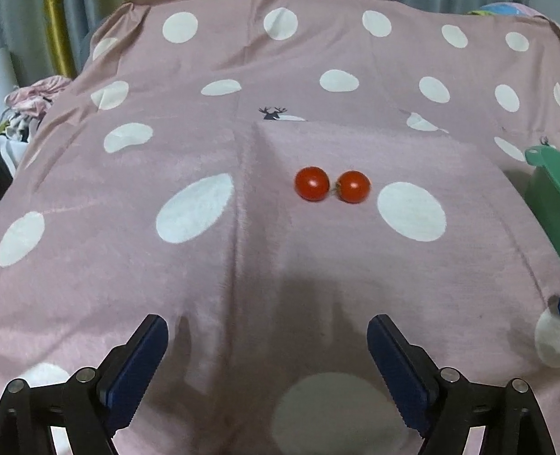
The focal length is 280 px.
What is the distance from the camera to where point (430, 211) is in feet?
0.757

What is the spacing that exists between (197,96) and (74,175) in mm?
236

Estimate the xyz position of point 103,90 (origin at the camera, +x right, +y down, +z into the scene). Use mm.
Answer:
(-305, -247, 375)

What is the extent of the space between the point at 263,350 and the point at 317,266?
0.071m

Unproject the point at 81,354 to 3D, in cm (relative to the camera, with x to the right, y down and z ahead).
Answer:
(-12.3, 7.8, 12.7)

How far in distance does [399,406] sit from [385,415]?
2.40 inches

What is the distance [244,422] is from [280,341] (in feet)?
0.168

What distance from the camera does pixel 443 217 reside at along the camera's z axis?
226 mm

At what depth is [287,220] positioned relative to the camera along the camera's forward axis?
0.709ft

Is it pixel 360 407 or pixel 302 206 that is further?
pixel 302 206

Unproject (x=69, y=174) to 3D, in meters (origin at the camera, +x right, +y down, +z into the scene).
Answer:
(-0.247, -0.067, 0.256)

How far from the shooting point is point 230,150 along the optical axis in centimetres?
24.5

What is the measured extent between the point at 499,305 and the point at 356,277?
12.4 centimetres

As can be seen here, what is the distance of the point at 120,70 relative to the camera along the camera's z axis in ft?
1.302

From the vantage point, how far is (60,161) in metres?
0.276

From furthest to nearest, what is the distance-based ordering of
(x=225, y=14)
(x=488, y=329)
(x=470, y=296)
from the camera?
(x=225, y=14)
(x=470, y=296)
(x=488, y=329)

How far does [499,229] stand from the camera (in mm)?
201

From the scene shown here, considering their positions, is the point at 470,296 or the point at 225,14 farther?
the point at 225,14

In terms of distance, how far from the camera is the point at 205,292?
0.141 m

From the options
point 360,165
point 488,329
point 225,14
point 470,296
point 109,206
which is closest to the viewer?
point 488,329

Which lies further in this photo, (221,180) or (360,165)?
(360,165)

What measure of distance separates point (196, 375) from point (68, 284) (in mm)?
131

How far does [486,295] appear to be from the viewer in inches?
6.64
